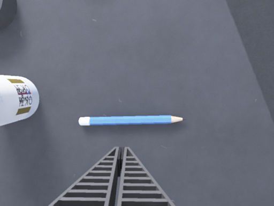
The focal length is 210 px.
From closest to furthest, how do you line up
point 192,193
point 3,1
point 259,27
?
1. point 3,1
2. point 192,193
3. point 259,27

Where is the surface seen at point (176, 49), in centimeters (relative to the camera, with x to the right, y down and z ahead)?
(4.1, -5.6, 22.3)

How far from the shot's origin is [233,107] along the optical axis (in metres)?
0.226

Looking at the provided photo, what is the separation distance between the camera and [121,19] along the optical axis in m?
0.222

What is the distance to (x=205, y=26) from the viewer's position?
0.723 feet

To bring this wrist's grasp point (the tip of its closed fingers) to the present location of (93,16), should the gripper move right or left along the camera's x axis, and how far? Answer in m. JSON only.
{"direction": "left", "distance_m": 0.034}

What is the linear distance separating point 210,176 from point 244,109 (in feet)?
0.263

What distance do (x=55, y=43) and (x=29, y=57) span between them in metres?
0.032

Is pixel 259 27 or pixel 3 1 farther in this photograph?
pixel 259 27

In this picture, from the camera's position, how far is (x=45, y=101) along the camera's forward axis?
23.3 cm

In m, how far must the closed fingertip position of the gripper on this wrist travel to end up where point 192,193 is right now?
0.124

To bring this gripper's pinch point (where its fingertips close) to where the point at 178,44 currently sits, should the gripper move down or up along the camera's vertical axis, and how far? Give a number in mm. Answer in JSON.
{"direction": "up", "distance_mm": 99}

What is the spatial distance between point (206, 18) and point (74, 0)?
137 mm

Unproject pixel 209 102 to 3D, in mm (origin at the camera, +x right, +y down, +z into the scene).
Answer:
(77, -1, 227)

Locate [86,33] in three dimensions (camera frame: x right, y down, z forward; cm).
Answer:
(-5.3, -7.2, 22.5)

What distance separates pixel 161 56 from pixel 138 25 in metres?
0.040

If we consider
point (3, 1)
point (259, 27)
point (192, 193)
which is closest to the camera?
point (3, 1)

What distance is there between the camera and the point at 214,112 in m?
0.227

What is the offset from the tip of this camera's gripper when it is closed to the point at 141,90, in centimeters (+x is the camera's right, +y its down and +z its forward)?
(1.6, -5.2, 7.3)

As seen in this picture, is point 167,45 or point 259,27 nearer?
point 167,45

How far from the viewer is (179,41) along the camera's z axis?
0.222 meters

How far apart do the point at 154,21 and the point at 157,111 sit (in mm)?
93

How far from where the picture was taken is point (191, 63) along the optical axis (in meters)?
0.224

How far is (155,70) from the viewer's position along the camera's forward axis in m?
0.226

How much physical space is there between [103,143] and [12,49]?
0.459 feet

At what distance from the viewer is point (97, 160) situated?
0.236 meters

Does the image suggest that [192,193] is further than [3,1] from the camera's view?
Yes
